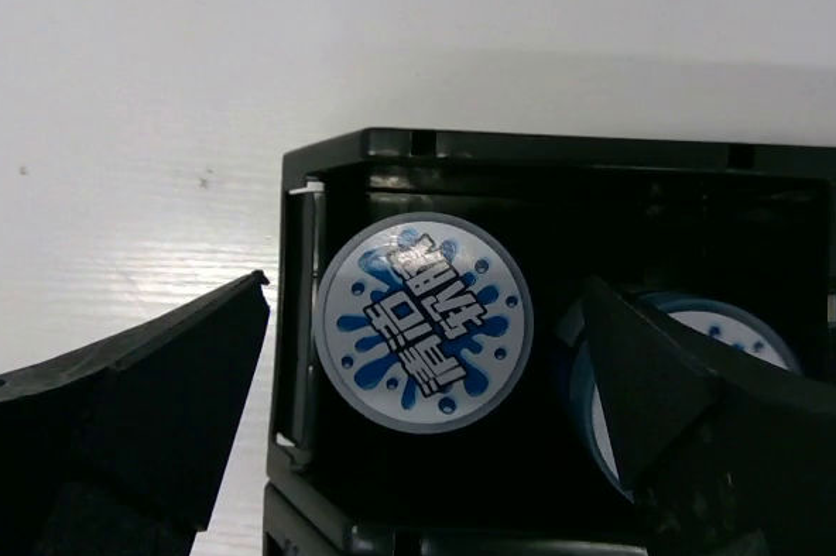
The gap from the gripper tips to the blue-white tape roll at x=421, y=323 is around 14 mm.
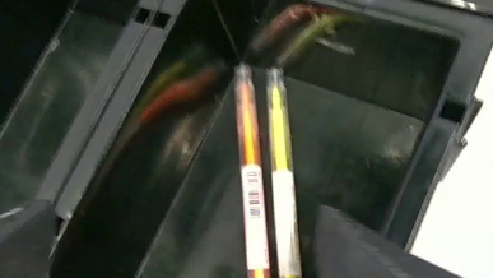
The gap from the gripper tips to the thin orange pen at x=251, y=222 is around 88 mm.
